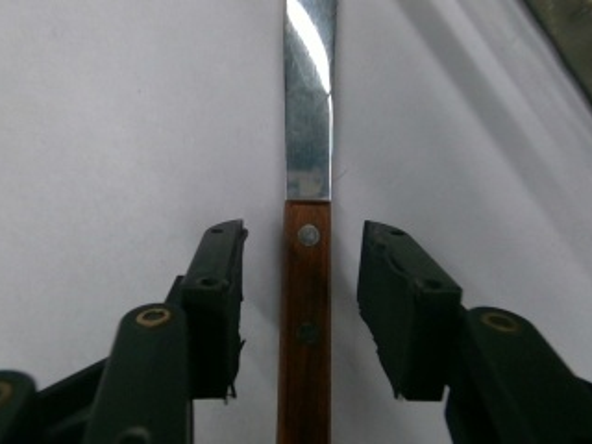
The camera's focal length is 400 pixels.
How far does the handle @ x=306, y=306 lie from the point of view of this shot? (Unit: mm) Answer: 119 mm
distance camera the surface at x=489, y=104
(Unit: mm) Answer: 127 mm
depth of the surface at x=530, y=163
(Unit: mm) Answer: 129 mm
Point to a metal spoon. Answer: no metal spoon in view
